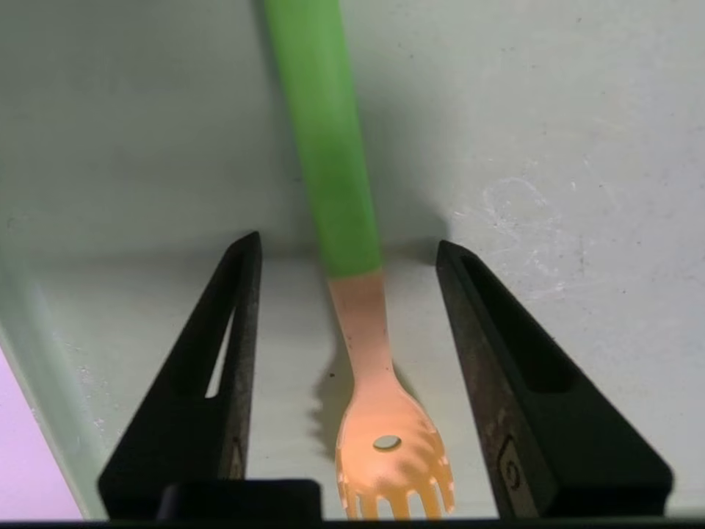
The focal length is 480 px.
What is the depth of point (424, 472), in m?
0.16
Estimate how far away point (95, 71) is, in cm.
10.4
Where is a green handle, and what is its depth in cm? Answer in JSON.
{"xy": [306, 30], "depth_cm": 9.1}
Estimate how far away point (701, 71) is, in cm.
10.7
